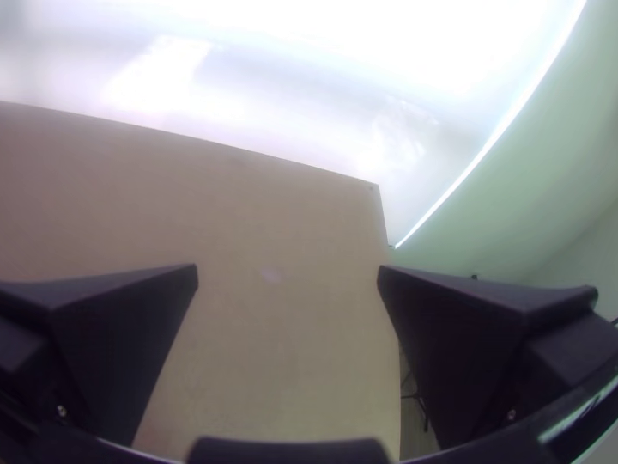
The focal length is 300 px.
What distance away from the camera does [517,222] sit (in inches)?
36.65

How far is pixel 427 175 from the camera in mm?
786

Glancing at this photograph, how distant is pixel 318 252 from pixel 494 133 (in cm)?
57.9

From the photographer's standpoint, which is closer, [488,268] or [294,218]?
[294,218]

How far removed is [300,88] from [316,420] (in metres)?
0.621

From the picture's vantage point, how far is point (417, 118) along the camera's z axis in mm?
635

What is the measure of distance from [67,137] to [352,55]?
62.7 centimetres

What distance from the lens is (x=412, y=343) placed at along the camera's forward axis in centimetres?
8.5

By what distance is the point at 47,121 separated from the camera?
43.2 centimetres

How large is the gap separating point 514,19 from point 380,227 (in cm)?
55.9

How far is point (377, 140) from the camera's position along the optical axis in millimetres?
696

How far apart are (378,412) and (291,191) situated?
1.368 ft

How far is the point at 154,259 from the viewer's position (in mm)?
394

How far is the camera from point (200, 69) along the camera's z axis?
1.781 ft

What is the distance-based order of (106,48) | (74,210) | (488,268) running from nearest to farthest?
(74,210) → (106,48) → (488,268)

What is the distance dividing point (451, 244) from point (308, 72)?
84.9 cm

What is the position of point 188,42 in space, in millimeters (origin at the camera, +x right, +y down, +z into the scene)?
(-253, -395, 490)

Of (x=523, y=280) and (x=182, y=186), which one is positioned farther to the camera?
(x=523, y=280)

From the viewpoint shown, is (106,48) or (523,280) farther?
(523,280)

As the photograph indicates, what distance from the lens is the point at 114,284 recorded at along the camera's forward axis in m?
0.059

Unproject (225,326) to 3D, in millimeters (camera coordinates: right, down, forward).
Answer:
(-112, 132, 381)

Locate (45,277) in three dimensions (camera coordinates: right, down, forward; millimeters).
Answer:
(-387, 85, 303)

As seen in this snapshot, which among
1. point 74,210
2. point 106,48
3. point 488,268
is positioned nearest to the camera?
point 74,210
